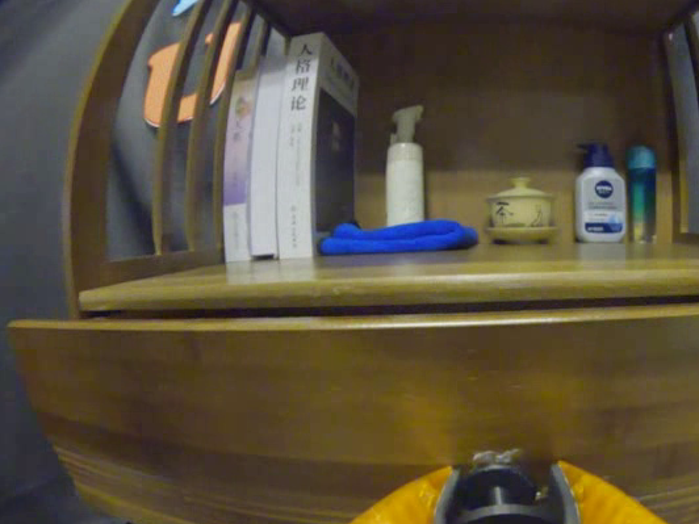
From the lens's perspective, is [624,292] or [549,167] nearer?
[624,292]

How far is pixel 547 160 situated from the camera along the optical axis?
47.3cm

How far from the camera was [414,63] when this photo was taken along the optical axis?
1.671ft

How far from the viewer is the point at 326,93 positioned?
1.381 feet

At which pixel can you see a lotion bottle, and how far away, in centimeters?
[601, 197], 42.1 centimeters

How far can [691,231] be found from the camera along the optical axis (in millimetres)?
384

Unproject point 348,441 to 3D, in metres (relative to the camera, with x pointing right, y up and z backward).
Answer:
(-0.005, -0.078, -0.152)

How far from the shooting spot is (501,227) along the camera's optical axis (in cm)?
42.8

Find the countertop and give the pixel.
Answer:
[486, 277]

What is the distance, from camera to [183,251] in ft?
1.23

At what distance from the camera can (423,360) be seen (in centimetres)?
14.3

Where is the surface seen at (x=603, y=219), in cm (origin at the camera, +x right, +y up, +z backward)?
(28.6, 6.2, -42.2)

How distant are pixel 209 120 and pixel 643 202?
0.51 m

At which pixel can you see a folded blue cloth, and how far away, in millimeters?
(397, 238), 393 millimeters

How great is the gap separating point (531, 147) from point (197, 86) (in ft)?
1.32

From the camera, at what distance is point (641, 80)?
42.5 centimetres

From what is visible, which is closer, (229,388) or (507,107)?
(229,388)

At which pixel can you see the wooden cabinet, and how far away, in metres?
[499,152], 0.488 metres

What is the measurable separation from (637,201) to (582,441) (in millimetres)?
432

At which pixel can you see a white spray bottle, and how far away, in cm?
(405, 168), 47.3 cm

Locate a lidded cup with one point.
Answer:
(520,210)

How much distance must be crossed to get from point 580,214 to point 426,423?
0.40 metres

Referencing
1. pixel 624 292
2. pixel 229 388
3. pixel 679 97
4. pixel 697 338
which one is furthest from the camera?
pixel 679 97
